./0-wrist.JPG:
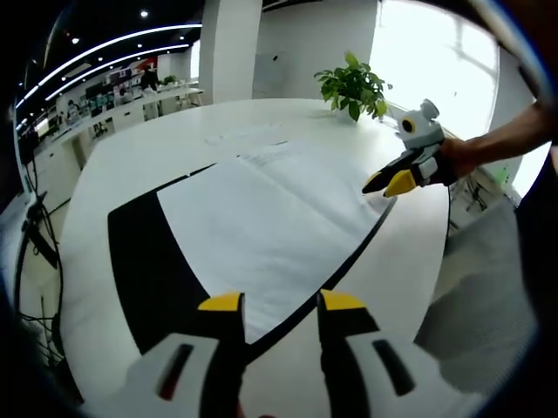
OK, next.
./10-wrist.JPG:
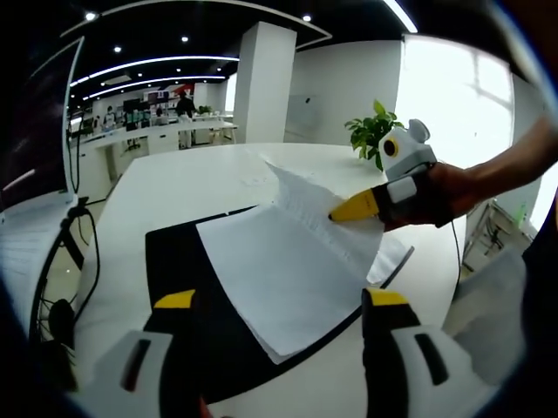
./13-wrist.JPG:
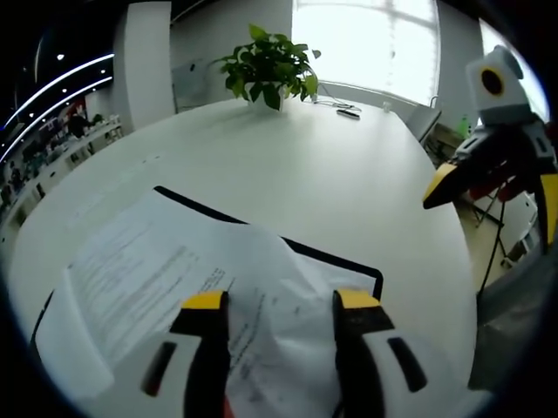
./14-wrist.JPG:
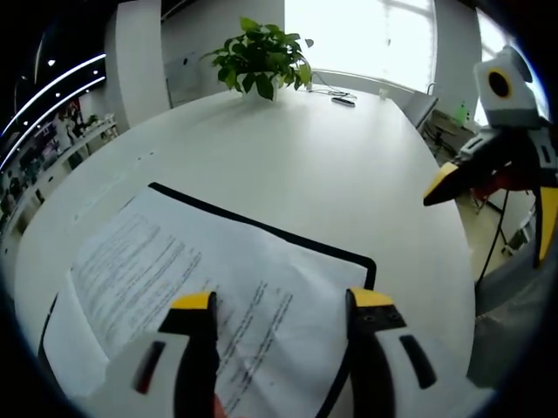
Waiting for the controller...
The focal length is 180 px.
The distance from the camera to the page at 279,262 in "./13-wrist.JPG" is 14.2 centimeters.
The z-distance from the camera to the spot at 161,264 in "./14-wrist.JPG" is 13.5 centimeters.
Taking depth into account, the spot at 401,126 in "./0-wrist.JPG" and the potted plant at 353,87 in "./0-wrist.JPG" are 65.4 centimeters apart.
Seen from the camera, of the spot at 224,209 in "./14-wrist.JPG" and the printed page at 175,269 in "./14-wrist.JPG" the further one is the spot at 224,209 in "./14-wrist.JPG".
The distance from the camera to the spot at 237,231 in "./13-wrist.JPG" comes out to 17.0 centimeters.
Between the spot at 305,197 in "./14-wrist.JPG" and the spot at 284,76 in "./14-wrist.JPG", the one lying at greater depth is the spot at 284,76 in "./14-wrist.JPG".
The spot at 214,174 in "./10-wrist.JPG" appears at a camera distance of 59.0 centimeters.
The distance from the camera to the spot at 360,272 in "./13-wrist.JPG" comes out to 14.4 centimeters.
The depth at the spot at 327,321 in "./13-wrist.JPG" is 10.2 centimeters.
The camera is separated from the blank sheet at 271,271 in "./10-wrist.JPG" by 26.5 centimeters.
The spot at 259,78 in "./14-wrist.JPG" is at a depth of 48.5 centimeters.
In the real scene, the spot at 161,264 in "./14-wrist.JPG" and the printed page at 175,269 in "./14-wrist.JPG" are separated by 1.8 centimeters, point to point.
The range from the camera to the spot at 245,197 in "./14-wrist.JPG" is 21.1 centimeters.
